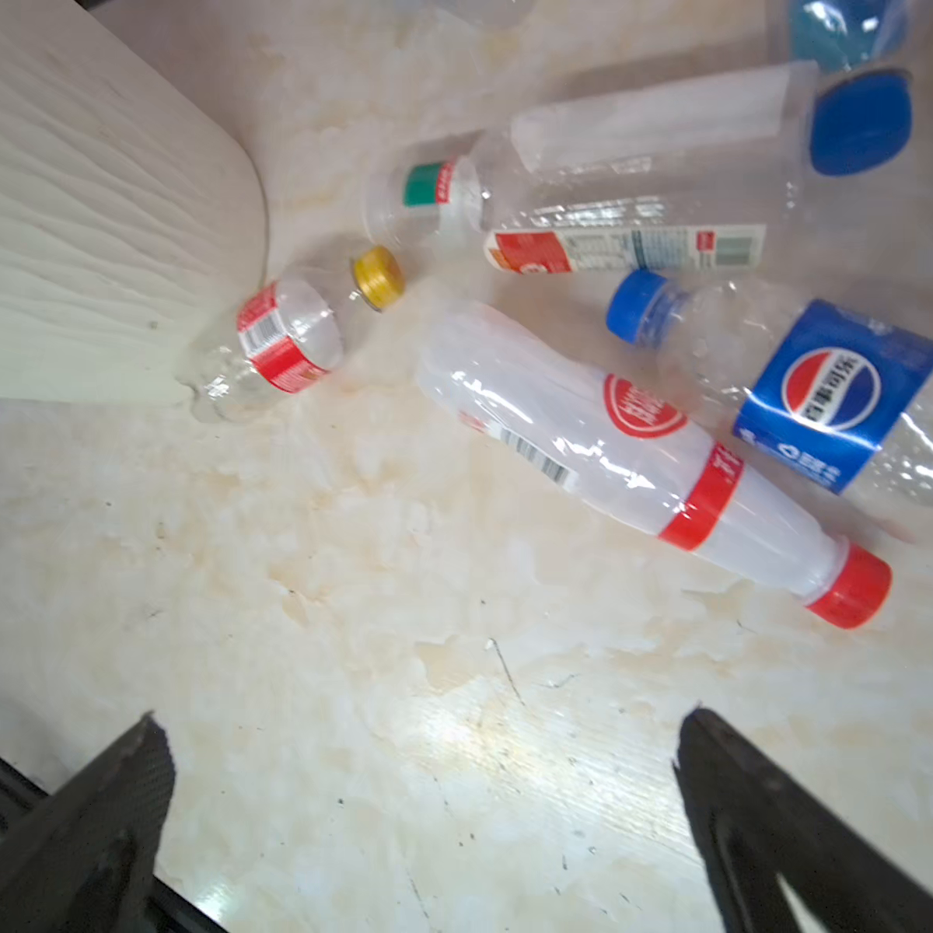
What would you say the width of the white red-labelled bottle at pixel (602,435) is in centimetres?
About 4.8 cm, judging by the image.
